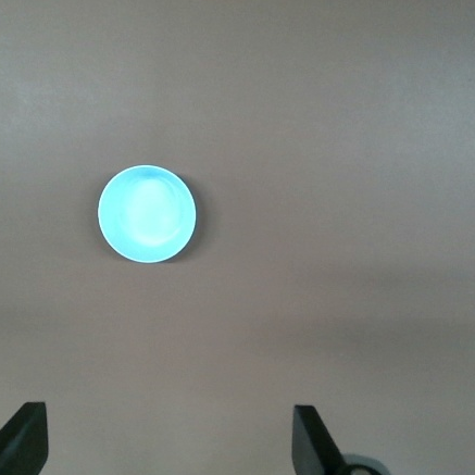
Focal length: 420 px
Estimate how much forward motion is left before the fingertips draw even with the blue bowl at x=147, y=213. In cm, please. Use a full sentence.
=> The axial distance from the jaws to the blue bowl is 40.1 centimetres.
Could you work out how far sideways the hand has to go to line up with the blue bowl? In cm, please. Use a full sentence.
=> The lateral offset of the blue bowl from the gripper fingertips is 5.7 centimetres to the left.
